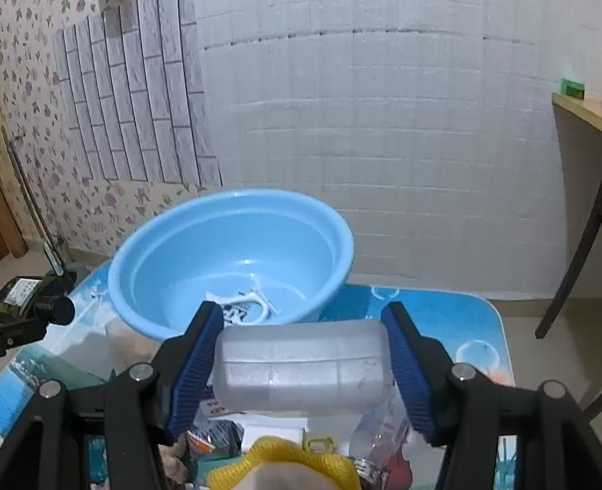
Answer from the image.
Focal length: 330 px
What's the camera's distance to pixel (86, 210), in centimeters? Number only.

119.7

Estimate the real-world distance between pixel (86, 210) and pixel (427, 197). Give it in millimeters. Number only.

1312

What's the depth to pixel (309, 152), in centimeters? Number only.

82.2

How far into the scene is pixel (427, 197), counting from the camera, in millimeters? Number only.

810

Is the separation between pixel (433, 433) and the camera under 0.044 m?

No.

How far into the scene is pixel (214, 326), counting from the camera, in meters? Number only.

0.107

